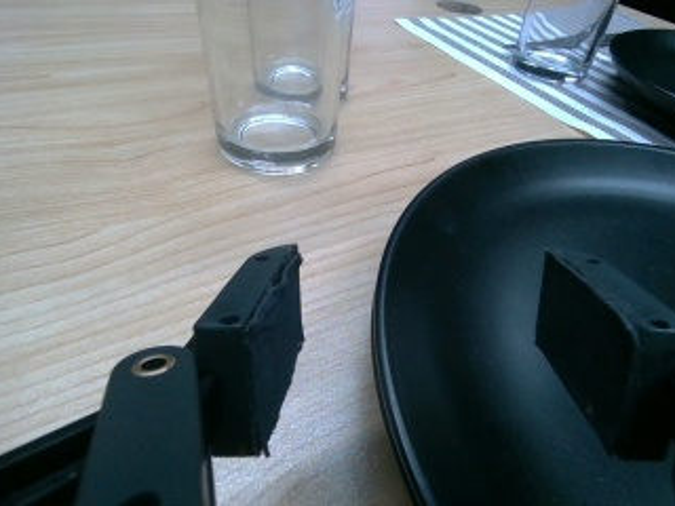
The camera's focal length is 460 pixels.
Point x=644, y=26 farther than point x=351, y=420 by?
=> Depth difference is 13.9 inches.
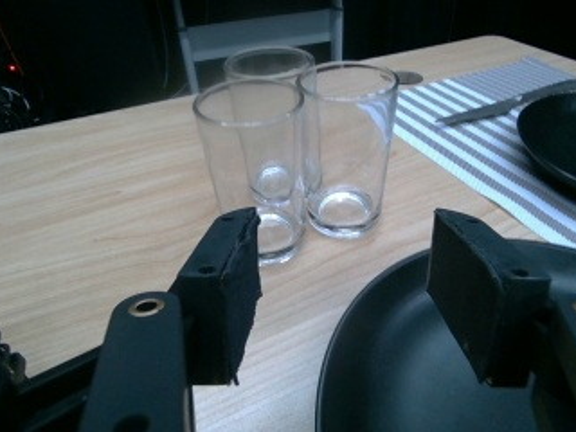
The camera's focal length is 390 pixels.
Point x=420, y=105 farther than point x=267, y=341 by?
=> Depth difference is 8.8 inches.
